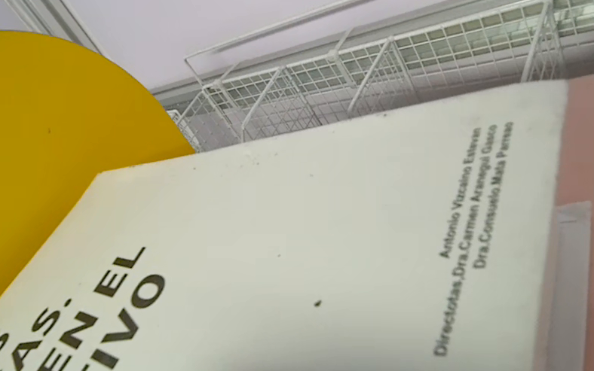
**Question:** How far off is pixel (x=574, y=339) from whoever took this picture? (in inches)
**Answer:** Roughly 5.1 inches from the viewpoint.

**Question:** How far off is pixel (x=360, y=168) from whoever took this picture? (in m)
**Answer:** 0.149 metres or so.

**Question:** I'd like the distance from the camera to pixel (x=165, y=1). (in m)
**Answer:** Somewhere near 0.516 metres.

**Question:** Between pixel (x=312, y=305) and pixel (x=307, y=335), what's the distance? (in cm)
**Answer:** approx 0.8 centimetres

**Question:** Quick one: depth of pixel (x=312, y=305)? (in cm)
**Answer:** Looks like 12.4 centimetres.

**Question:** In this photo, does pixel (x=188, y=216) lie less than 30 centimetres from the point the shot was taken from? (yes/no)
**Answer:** Yes

